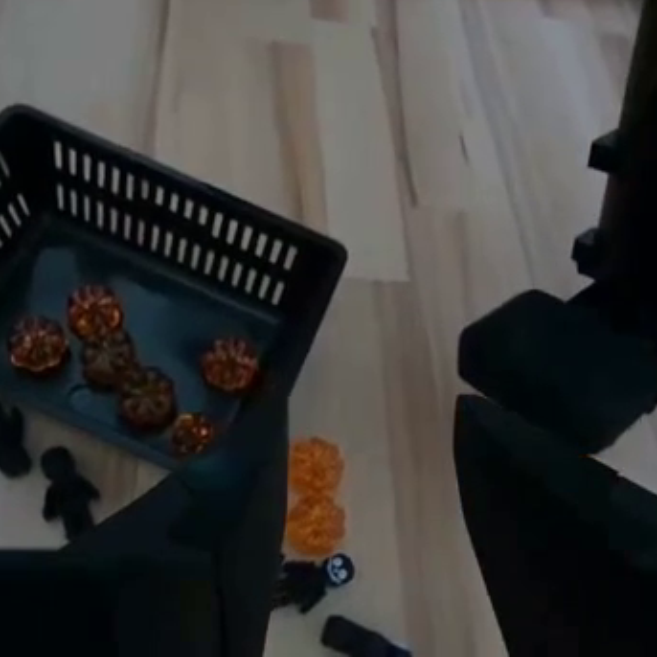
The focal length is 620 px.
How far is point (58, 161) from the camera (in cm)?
26.8
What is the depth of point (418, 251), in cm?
33.5
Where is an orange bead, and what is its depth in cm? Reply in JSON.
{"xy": [317, 464], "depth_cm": 26.2}
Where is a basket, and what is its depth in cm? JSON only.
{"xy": [48, 213], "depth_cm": 28.8}
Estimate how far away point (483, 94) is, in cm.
41.6
